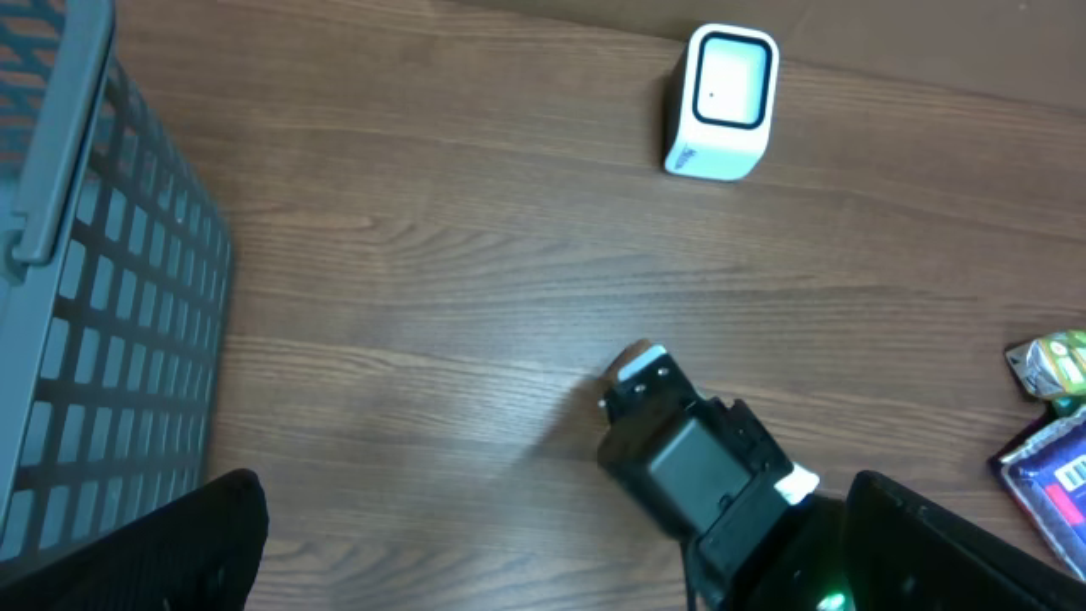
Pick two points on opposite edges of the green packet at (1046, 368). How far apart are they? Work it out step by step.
Real size ≈ 6.1 cm
Opposite edges: (1046, 336), (1046, 399)
Apparent size = 399 − 336 = 63 px
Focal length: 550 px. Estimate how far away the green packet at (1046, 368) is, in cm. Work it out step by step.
Distance = focal length × real size ÷ apparent size = 550 × 6.1 ÷ 63 = 53.3 cm
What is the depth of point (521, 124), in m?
0.559
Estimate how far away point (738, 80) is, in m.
0.512
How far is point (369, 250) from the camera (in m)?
0.509
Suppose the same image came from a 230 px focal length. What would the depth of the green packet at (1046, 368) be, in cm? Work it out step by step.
Distance = focal length × real size ÷ apparent size = 230 × 6.1 ÷ 63 = 22.3 cm
